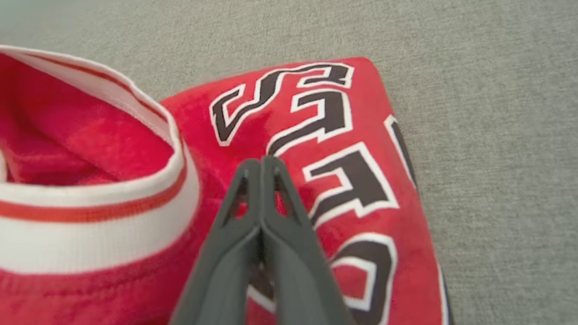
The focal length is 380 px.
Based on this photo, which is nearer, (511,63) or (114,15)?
(511,63)

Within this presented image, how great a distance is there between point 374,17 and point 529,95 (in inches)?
3.47

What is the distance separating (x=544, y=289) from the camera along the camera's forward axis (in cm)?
12.8

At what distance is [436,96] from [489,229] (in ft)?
0.205

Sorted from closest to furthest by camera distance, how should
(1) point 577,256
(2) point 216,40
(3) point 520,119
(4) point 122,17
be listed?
1. (1) point 577,256
2. (3) point 520,119
3. (2) point 216,40
4. (4) point 122,17

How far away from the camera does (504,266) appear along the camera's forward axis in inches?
5.27

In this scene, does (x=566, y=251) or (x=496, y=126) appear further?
(x=496, y=126)

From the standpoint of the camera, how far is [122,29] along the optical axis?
0.287 meters

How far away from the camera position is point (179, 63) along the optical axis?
9.25 inches

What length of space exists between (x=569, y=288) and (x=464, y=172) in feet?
0.156

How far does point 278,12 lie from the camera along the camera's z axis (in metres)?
0.241

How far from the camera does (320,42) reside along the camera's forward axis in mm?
212

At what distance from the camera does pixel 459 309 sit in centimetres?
13.1

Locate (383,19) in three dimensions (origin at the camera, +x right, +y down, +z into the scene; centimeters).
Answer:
(5.1, -7.8, 21.0)

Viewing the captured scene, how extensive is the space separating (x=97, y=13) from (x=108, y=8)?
0.012 meters

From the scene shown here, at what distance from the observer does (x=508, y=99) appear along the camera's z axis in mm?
165

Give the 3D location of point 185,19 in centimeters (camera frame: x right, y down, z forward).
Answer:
(-7.7, -10.6, 27.0)

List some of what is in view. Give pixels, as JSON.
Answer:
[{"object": "ribbed collar", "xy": [62, 206]}]
